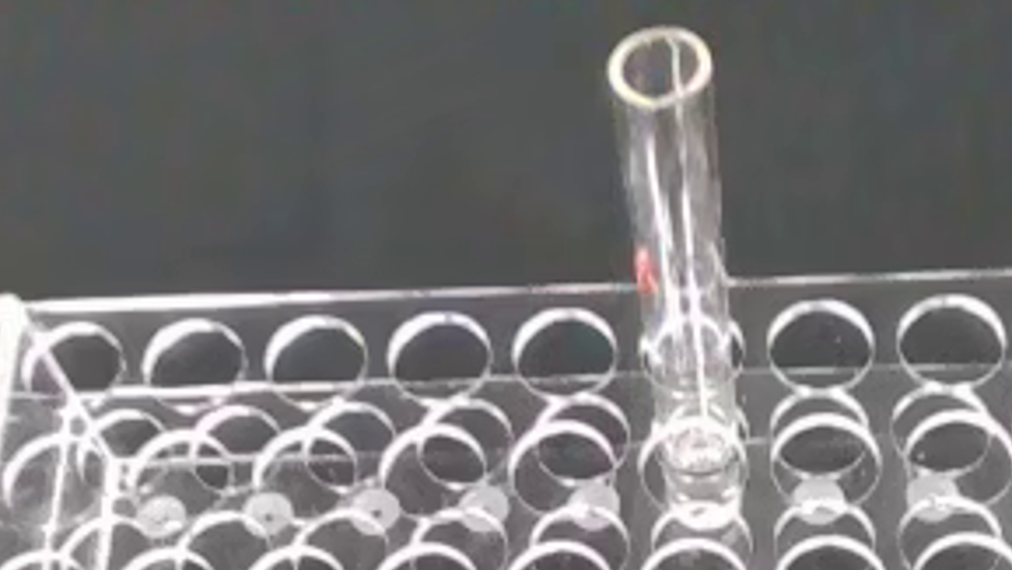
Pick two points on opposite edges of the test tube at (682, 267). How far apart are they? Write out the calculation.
Actual size ~ 1.6 cm
Opposite edges: (636, 271), (723, 264)
Apparent size = sqrt((723 - 636)**2 + (271 - 264)**2) = 87 px
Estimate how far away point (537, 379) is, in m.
0.45
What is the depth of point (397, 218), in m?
0.51
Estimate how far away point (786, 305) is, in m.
0.41
